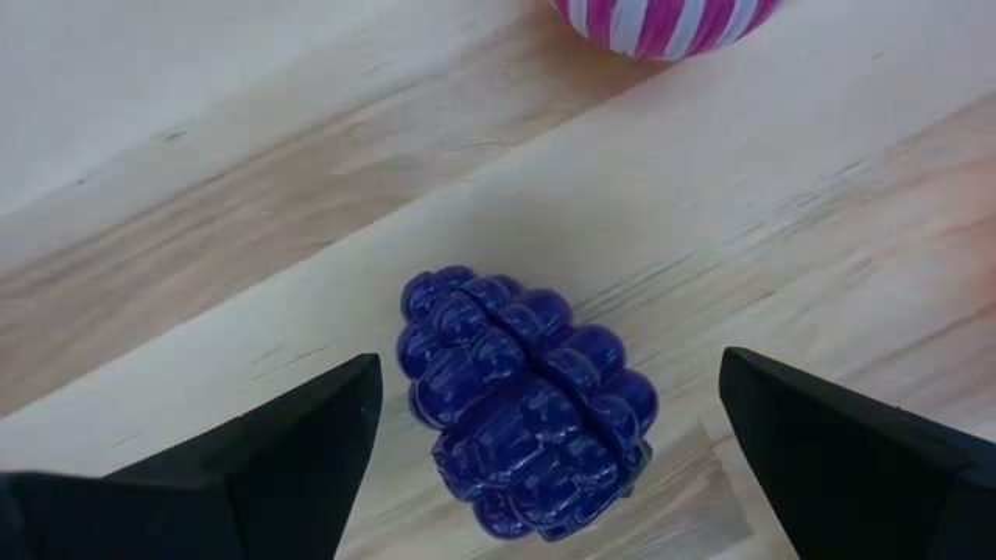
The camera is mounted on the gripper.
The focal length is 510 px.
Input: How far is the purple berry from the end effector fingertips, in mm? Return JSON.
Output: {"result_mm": 15}
